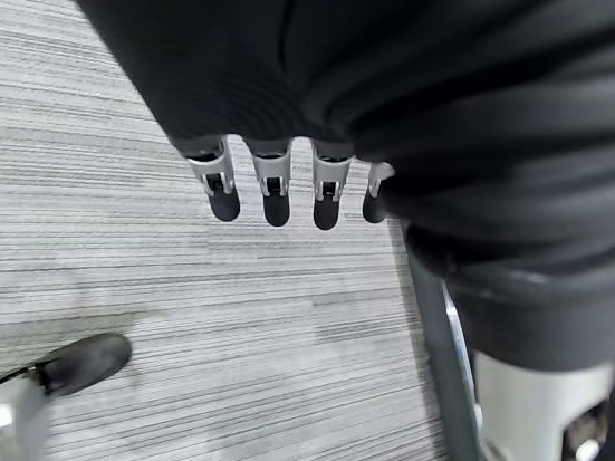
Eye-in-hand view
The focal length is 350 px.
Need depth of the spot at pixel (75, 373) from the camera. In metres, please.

Roughly 0.484 m.

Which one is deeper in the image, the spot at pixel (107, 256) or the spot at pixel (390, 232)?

The spot at pixel (390, 232).

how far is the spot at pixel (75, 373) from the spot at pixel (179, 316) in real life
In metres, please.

Roughly 0.154 m.

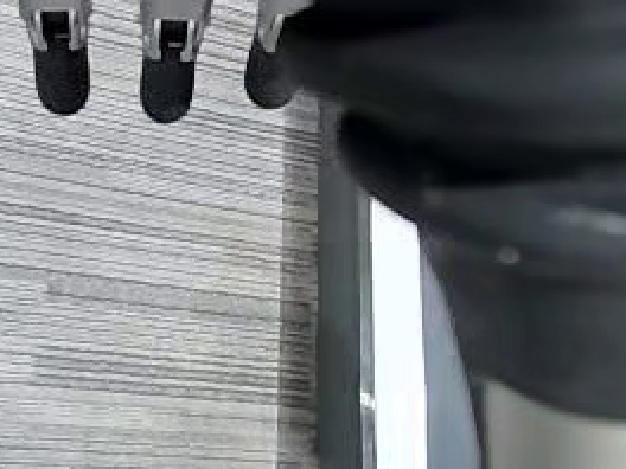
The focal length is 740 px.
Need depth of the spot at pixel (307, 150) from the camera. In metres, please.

Roughly 0.781 m.

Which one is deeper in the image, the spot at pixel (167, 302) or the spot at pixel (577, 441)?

The spot at pixel (167, 302).

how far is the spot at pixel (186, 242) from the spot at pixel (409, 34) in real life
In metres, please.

Roughly 0.641 m.

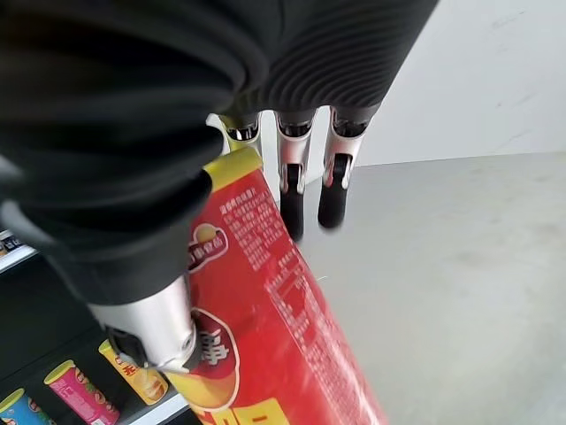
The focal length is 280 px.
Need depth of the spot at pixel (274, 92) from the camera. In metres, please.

Roughly 0.072 m.

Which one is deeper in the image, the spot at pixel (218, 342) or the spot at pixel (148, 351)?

The spot at pixel (218, 342).

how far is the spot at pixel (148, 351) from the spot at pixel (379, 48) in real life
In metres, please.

Roughly 0.086 m.

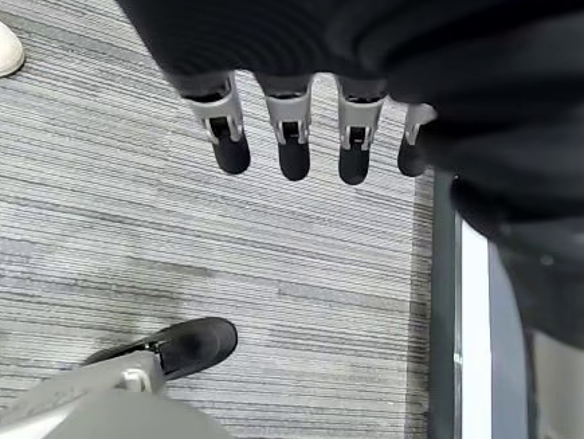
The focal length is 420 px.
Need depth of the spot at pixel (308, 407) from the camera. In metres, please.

Roughly 0.626 m.

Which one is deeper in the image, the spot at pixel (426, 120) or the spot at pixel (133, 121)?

The spot at pixel (133, 121).

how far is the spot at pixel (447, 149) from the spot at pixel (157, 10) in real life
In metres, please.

Roughly 0.060 m.

